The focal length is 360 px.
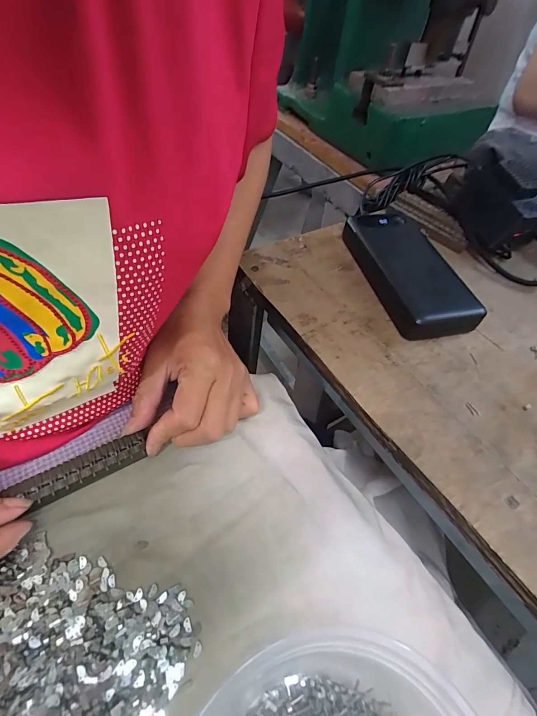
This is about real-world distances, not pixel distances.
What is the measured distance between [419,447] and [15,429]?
0.855 ft

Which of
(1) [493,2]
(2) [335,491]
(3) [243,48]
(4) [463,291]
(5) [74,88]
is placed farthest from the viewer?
(1) [493,2]

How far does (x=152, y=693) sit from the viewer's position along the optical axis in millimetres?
173

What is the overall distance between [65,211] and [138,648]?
0.211 metres

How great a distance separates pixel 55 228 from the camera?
0.477ft

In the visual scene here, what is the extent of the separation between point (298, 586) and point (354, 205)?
53.2 centimetres

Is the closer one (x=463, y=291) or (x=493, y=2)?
(x=463, y=291)

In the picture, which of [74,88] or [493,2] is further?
[493,2]

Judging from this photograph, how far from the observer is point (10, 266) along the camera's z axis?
14.7cm

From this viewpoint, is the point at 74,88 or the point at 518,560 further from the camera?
the point at 518,560

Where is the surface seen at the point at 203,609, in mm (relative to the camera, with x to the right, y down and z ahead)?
(-36, 139, 198)

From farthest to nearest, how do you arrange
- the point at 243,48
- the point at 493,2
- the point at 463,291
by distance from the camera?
the point at 493,2
the point at 463,291
the point at 243,48

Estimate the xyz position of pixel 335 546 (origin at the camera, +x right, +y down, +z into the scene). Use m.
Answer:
(0.042, 0.119, 0.225)

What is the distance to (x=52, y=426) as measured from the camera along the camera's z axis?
0.234 meters

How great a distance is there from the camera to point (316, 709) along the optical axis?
0.171 m

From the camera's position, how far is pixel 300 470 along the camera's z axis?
0.851ft

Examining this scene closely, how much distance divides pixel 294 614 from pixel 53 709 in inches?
4.69

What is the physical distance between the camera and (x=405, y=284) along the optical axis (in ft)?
1.038

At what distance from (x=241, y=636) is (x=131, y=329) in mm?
178

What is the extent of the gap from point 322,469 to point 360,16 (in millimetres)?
673

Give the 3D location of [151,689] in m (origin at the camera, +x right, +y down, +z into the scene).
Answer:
(-0.057, 0.162, 0.174)

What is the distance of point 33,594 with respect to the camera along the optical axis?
7.52 inches

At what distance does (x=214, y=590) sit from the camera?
0.204 metres
